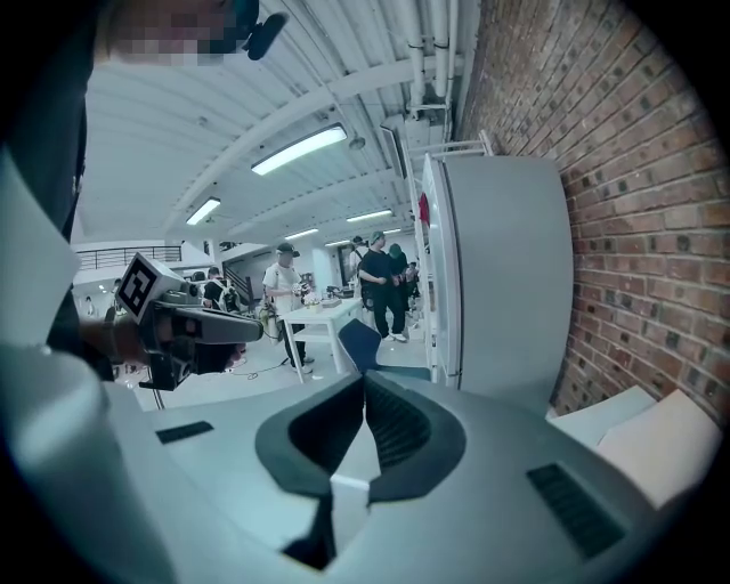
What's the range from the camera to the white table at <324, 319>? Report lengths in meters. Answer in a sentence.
Relative to the camera, the white table at <324, 319> sits at a depth of 1.406m.
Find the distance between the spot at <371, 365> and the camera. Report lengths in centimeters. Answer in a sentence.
The distance from the camera to the spot at <371, 365> is 110.1cm.
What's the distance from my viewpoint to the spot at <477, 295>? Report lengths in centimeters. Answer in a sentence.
The camera sees the spot at <477, 295> at a depth of 53.4cm.
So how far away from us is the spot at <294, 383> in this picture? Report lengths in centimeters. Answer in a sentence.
The spot at <294, 383> lies at roughly 167.0cm from the camera.
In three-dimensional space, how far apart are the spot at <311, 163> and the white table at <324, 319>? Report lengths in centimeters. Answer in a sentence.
The 3D distance between the spot at <311, 163> and the white table at <324, 319> comes to 232.8cm.
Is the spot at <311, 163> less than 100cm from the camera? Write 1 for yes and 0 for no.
0
